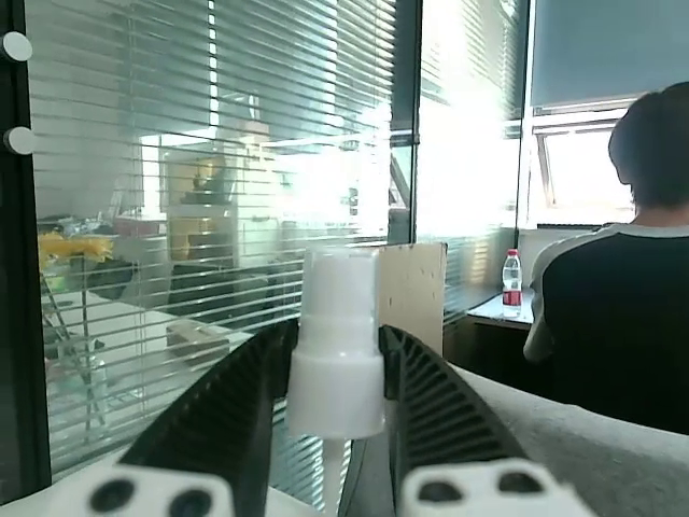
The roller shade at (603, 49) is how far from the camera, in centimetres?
171.1 centimetres
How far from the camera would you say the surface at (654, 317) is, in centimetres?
78.5 centimetres
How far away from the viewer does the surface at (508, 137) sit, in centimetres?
172.6 centimetres
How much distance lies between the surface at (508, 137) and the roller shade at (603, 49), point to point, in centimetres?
44.9 centimetres
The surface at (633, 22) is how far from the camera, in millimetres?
1655 millimetres
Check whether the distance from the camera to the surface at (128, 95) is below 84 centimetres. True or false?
true
